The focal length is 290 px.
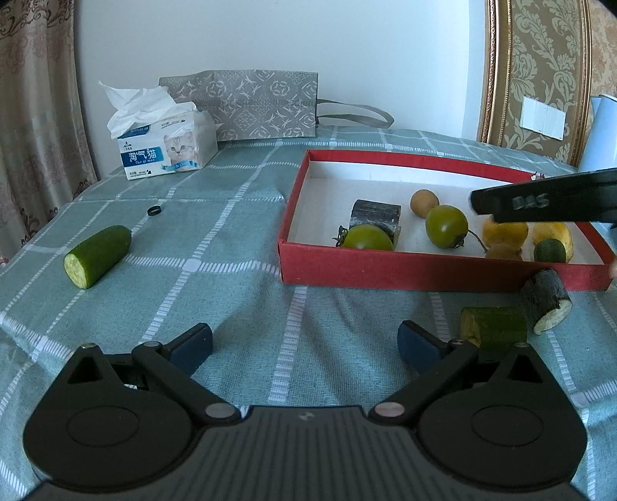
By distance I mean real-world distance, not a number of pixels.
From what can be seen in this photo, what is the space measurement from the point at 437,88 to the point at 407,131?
260mm

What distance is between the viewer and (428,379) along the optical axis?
0.235ft

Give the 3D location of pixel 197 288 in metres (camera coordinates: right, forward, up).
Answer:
(-0.077, 0.193, -0.022)

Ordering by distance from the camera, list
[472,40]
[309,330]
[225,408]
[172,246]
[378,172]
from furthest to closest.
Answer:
[472,40] → [378,172] → [172,246] → [309,330] → [225,408]

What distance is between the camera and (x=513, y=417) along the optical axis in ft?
0.15

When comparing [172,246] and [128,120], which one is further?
[128,120]

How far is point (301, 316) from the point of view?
172mm

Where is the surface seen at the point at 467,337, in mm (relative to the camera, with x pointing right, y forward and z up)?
(90, 138, -45)

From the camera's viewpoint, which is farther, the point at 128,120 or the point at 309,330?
the point at 128,120

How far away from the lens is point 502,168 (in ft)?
0.98

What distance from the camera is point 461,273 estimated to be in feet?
0.55

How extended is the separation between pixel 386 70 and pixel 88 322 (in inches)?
31.86

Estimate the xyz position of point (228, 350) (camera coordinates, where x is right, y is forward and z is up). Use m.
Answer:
(-0.044, 0.151, -0.052)

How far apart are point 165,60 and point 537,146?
1.13 meters

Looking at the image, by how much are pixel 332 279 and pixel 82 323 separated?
185mm

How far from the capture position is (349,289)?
190 mm

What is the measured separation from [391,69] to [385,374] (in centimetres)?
76.7

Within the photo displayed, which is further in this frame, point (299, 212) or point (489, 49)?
point (489, 49)

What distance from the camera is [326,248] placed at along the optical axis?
0.17 m

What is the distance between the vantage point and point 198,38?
0.61m

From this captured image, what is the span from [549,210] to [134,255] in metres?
0.30

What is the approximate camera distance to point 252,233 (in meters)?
0.24

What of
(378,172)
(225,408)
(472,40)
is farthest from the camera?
(472,40)
